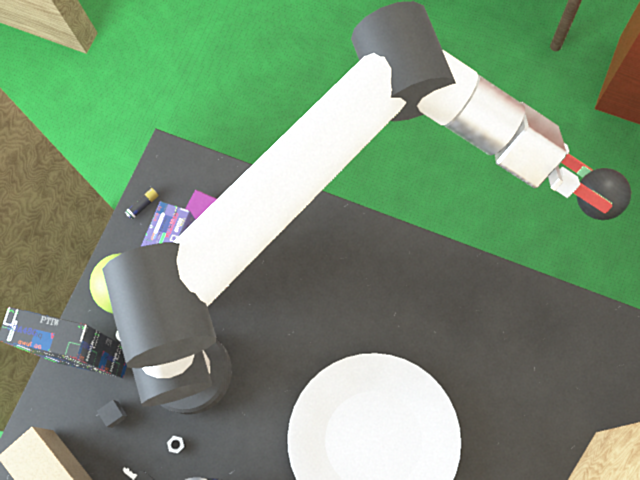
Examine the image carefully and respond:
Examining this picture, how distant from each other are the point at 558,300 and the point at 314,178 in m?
0.46

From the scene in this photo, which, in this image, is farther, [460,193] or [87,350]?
[460,193]

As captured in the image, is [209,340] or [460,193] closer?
[209,340]

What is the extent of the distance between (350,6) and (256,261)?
1169 mm

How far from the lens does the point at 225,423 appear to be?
107.6 cm

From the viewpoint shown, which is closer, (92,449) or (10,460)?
(10,460)

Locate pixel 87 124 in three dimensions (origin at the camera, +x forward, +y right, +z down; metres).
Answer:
(2.063, -0.574, -0.285)

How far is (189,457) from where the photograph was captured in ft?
3.50

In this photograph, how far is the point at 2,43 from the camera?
2.14 metres

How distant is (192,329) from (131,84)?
148.8 centimetres

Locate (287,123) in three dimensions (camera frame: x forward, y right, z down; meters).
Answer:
(2.032, -0.079, -0.283)

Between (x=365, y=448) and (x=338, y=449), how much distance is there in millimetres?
34

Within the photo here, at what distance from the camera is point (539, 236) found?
1.92 m

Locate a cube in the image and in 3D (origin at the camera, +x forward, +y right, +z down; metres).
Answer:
(112, 413), at (1.063, -0.264, 0.221)

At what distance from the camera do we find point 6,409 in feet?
5.99

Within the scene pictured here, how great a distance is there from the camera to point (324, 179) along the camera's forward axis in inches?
31.42

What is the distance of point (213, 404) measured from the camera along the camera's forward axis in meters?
1.07

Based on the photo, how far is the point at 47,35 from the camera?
2.10 m

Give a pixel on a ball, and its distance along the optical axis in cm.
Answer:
(608, 190), 88.0 cm
